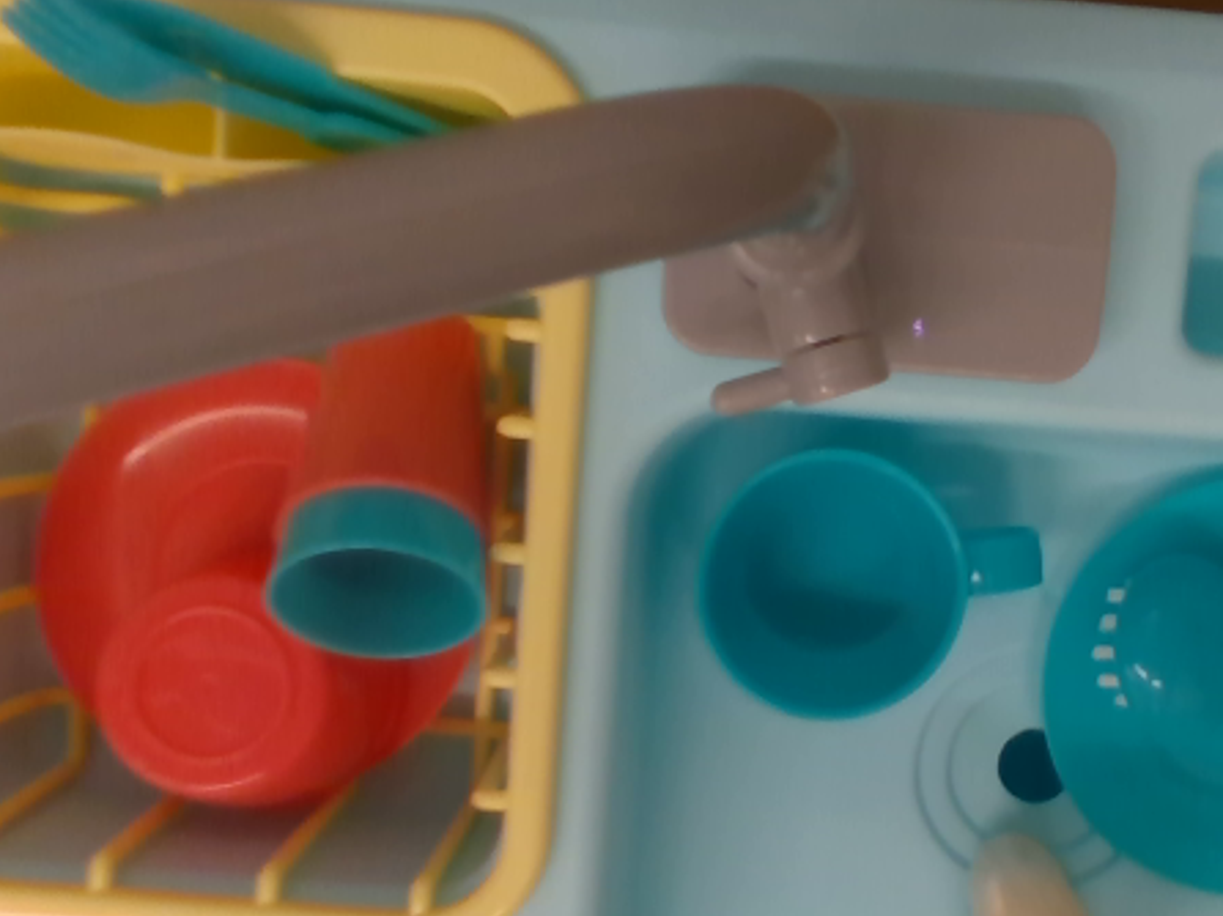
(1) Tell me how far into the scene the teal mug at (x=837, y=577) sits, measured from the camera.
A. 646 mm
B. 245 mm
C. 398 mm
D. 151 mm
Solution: C
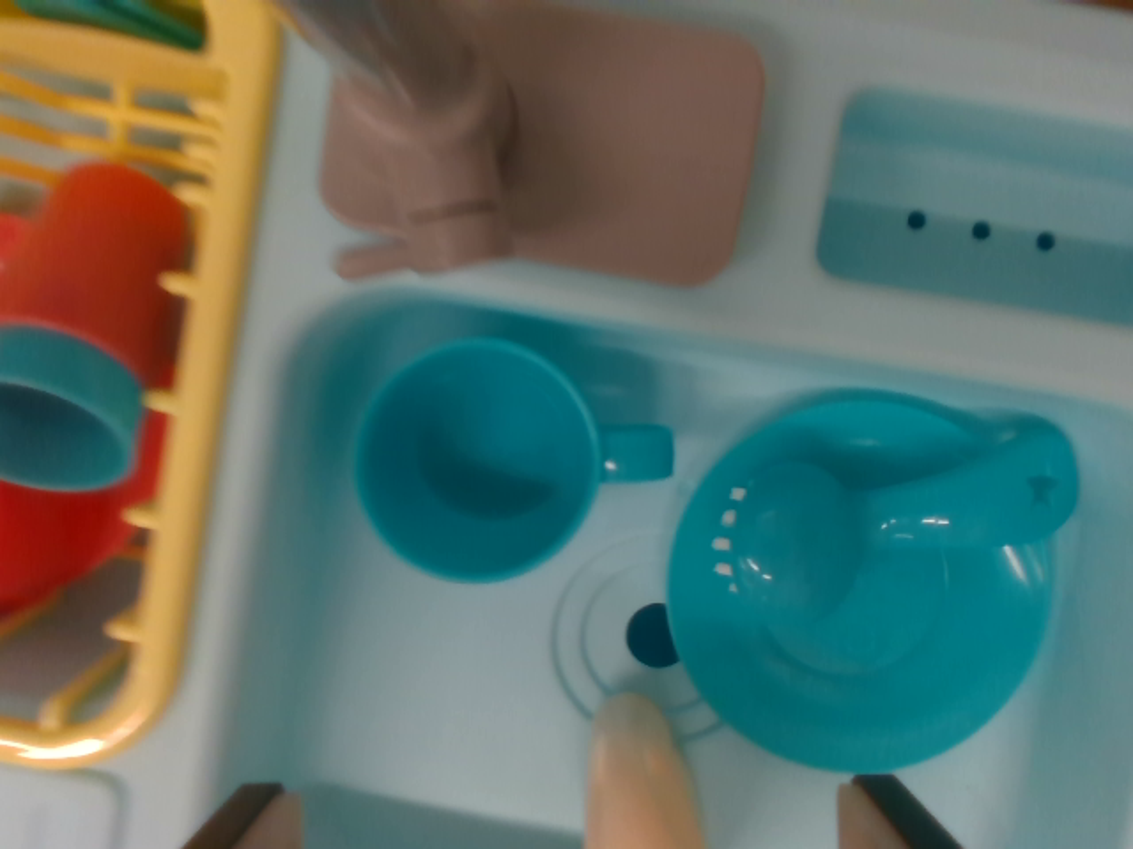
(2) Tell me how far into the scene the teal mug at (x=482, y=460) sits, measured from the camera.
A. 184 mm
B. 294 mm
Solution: B
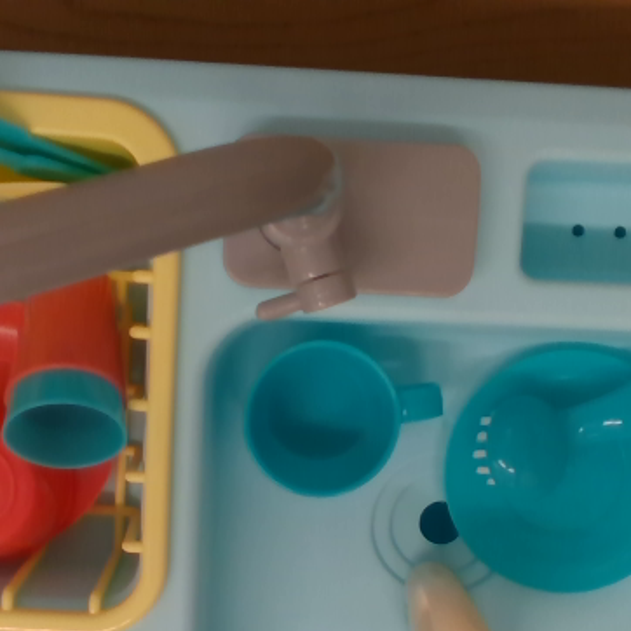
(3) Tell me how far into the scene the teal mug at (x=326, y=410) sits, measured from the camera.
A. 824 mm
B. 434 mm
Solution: B
